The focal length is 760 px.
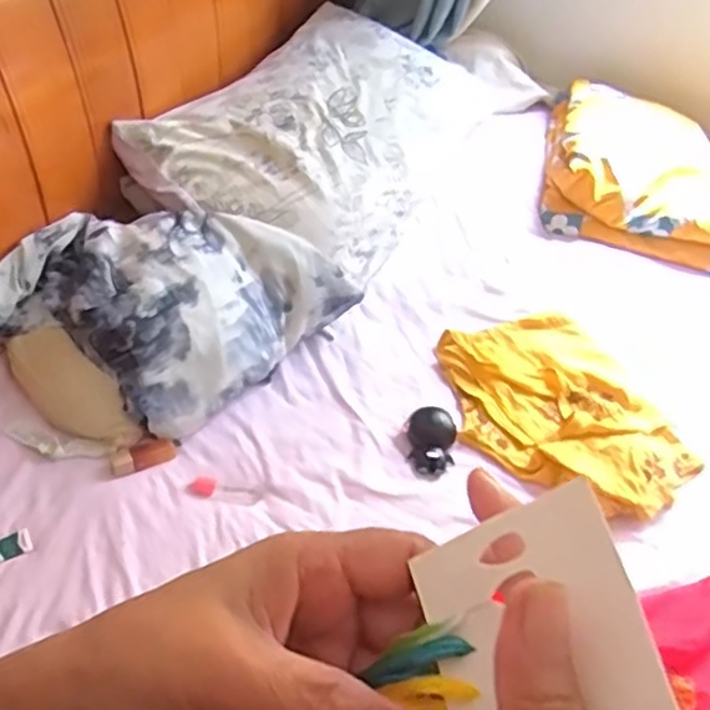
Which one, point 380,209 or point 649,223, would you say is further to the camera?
point 649,223

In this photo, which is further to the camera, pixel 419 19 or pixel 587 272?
pixel 419 19

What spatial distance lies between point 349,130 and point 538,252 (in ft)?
1.34

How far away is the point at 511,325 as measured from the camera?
1214 mm

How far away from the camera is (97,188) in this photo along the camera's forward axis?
112.4 cm

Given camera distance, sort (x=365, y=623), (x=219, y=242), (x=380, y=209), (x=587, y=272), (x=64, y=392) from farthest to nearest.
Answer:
(x=587, y=272) → (x=380, y=209) → (x=219, y=242) → (x=64, y=392) → (x=365, y=623)

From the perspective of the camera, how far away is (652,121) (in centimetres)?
155.7

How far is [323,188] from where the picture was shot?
1160 mm

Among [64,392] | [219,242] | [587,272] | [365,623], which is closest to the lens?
[365,623]

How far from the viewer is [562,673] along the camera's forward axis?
7.49 inches

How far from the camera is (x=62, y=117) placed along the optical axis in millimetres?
1236

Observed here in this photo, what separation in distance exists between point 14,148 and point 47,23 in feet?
1.04

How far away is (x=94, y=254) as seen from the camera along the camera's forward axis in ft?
3.30

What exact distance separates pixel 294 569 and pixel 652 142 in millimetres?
1471

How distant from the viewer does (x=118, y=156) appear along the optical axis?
111.1 cm

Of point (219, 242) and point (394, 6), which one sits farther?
point (394, 6)

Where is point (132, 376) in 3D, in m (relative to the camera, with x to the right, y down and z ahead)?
(-0.281, 0.027, 0.947)

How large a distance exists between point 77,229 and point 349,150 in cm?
45.2

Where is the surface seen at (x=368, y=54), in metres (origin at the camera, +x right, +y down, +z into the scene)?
(0.025, -0.559, 1.379)

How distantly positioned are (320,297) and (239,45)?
62.6 cm

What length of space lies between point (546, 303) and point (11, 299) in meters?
0.85

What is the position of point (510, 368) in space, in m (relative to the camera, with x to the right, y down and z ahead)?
(0.228, 0.018, 1.146)

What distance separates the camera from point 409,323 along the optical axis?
119.3cm
